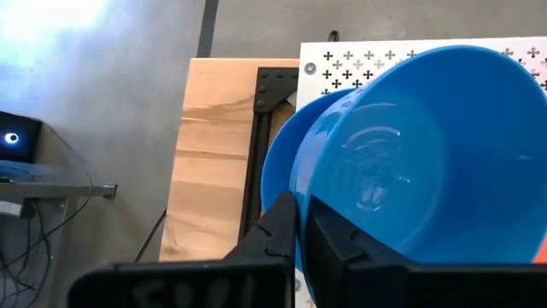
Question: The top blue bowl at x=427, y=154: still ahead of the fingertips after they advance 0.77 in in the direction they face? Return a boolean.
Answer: true

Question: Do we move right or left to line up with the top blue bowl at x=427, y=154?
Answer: For the top blue bowl at x=427, y=154, it's right.

